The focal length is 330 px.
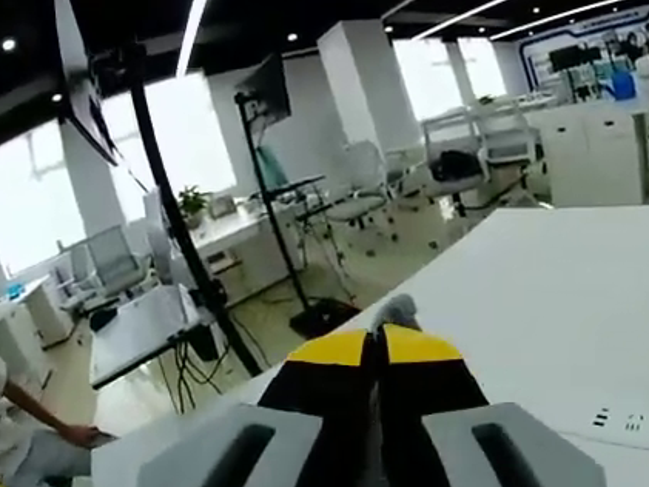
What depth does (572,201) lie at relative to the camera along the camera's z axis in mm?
2006

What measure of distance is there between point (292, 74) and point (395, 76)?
1597 mm

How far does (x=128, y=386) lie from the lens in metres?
2.11

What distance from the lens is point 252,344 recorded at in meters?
2.19

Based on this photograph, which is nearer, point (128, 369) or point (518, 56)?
point (128, 369)

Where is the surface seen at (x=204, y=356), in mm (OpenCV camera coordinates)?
(-835, 807, 2068)

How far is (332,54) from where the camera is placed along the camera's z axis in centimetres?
401.1

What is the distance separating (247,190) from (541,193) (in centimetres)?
370.3

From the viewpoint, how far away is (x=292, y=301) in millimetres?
2630

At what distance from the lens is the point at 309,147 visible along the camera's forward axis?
470.2cm

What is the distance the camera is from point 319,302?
88.08 inches

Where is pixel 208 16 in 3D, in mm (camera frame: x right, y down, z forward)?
(-1436, -2496, 2918)

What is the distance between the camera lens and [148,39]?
9.372ft

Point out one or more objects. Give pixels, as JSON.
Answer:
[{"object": "grey towel", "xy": [395, 313]}, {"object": "screen", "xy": [80, 54]}]

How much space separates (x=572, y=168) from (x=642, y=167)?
59.2 cm

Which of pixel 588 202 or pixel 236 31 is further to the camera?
pixel 236 31

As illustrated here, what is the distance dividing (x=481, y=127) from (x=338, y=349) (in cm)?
281.9

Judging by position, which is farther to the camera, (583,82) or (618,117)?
(583,82)
